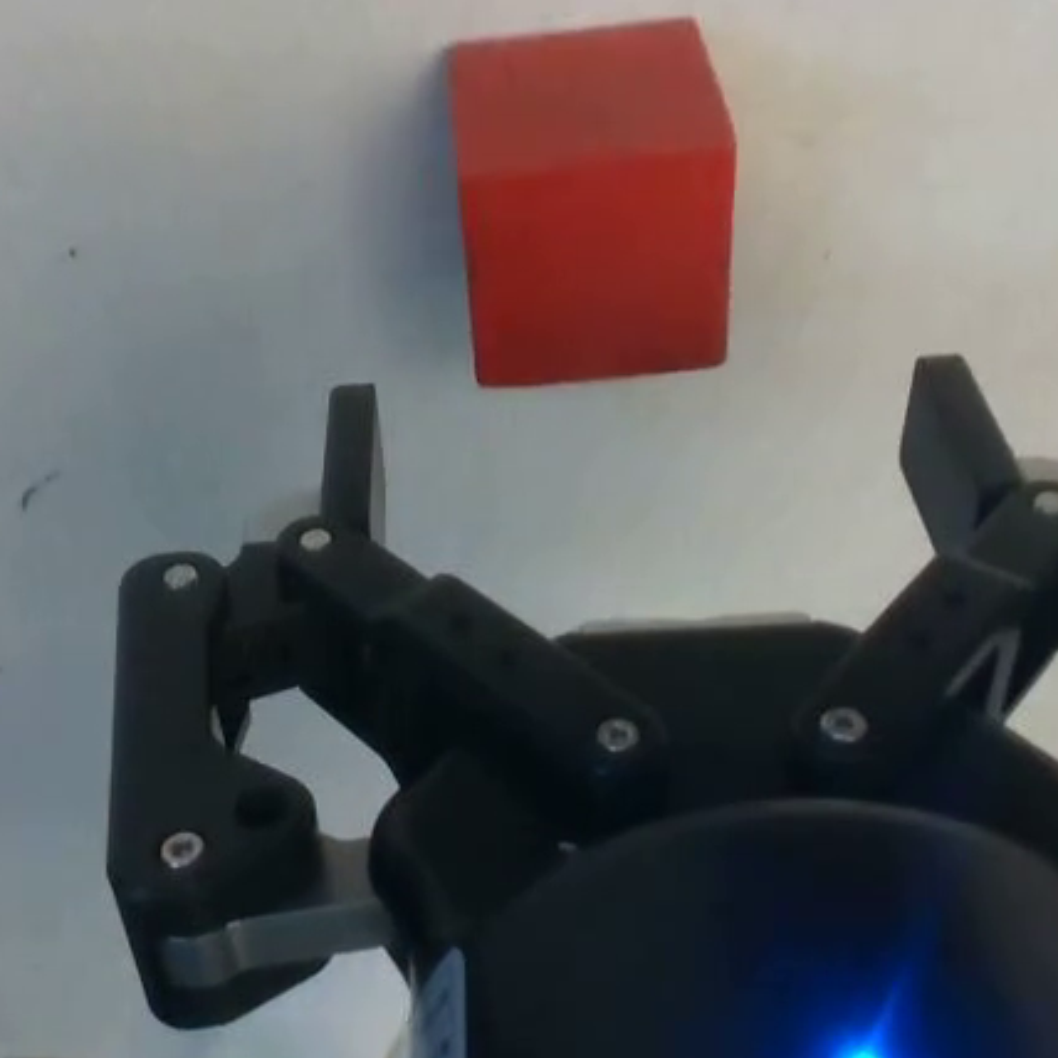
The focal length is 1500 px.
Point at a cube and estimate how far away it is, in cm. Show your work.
Position in the image: (592, 134)
Edges: (463, 215), (733, 190)
Span in the image = sqrt((733 - 463)^2 + (215 - 190)^2) = 271 px
Physical span ≈ 4.8 cm
Depth = focal length * physical span / span in the image = 1500 * 4.8 / 271 = 26.6 cm
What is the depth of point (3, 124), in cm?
30.7
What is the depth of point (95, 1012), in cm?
54.6
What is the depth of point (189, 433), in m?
0.36
